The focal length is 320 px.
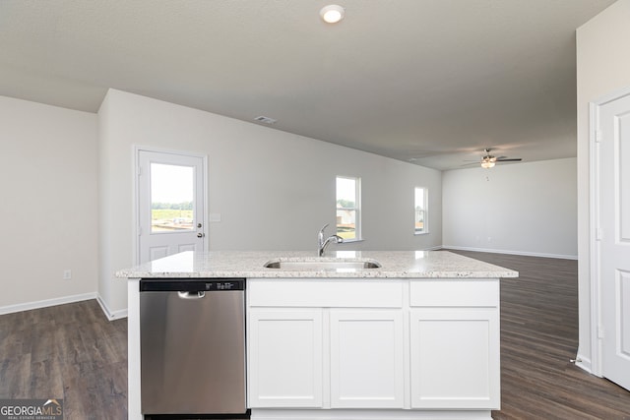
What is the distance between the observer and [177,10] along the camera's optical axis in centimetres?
220

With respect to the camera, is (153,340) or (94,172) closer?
(153,340)

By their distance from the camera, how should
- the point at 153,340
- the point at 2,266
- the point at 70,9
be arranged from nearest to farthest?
the point at 153,340 → the point at 70,9 → the point at 2,266

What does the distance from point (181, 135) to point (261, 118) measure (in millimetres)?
1156

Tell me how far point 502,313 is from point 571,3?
121 inches

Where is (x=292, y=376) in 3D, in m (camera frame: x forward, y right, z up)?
(1.76, -0.12, -0.93)

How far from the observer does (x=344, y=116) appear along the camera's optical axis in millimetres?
4590

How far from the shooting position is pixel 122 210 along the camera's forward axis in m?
3.67

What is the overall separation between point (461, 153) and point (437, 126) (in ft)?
8.63

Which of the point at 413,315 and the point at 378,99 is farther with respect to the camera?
the point at 378,99

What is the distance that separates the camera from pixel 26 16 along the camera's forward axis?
2262 millimetres

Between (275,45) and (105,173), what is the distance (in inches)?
105

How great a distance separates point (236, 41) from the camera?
2605 millimetres

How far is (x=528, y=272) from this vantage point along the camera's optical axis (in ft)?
20.1

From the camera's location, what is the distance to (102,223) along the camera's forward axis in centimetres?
408

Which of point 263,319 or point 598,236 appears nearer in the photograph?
point 263,319

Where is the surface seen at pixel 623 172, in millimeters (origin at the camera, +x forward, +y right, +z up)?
(2127, 2077, 252)

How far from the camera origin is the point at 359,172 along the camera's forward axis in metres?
7.11

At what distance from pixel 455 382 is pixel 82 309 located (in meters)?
4.30

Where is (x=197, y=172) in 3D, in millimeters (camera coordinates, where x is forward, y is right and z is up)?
(4305, -1602, 510)

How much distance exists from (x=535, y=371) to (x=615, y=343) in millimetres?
545

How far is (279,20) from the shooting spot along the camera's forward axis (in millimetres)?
2318

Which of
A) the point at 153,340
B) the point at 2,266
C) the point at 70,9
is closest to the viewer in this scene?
the point at 153,340
